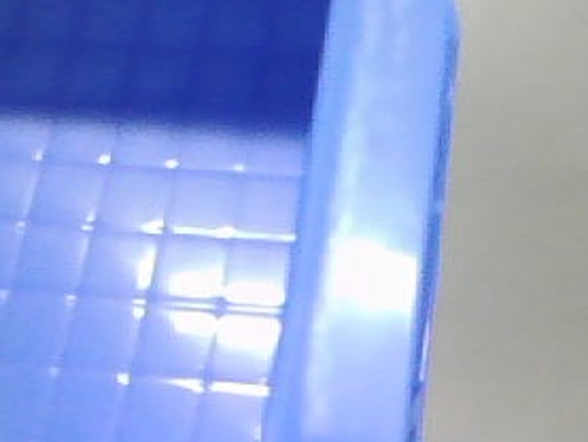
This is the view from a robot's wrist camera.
[request] Which one's nearer, point (283, 423) or point (175, 200)?
[reply] point (283, 423)
[request] I need to know which is nearer the camera, point (113, 71) or point (381, 213).
[reply] point (381, 213)
[request] Tell me the distance from the camera to point (37, 285). [metres] Leave out the unit.
[reply] 0.293
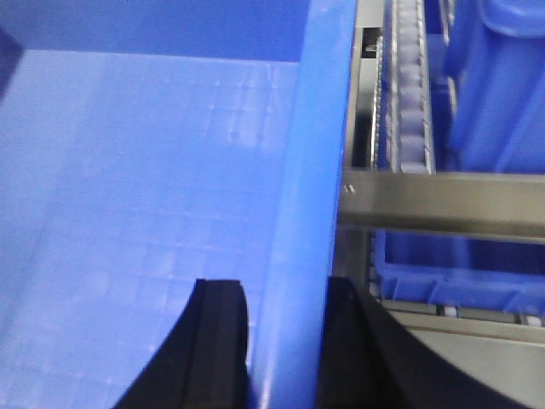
[request] Which one's nearer, point (64, 56) or point (322, 340)?
[reply] point (322, 340)
[request] I need to know which is nearer the camera, point (122, 169) or point (317, 287).
[reply] point (317, 287)
[request] Tell me the distance from the camera to point (329, 264). [metres] Leave out the unit.
[reply] 0.114
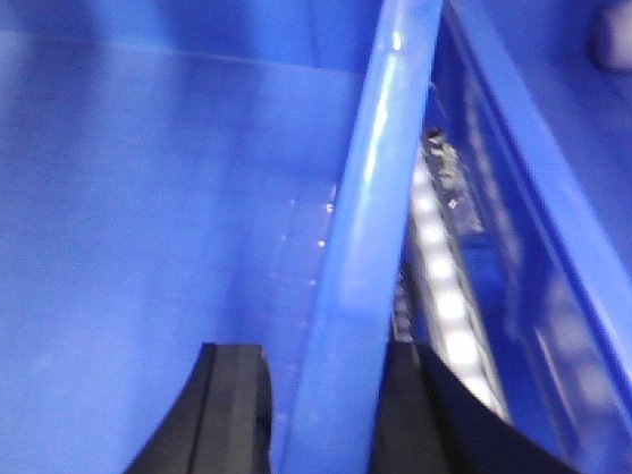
[request] Which one's nearer, point (372, 412) or point (104, 82)?
[reply] point (372, 412)
[request] I need to know which is nearer the camera, point (89, 467) or point (261, 87).
[reply] point (89, 467)
[request] Tell me the distance from the camera to point (357, 267). [metres] Leave out the unit.
[reply] 0.149
